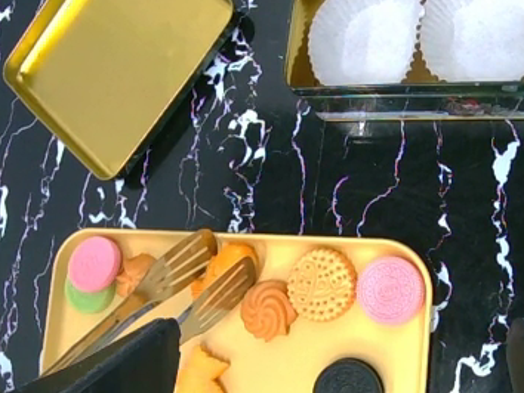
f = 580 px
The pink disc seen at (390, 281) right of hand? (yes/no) yes
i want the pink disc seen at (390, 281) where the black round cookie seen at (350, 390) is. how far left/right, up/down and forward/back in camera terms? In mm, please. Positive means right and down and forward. [-25, 69, -3]
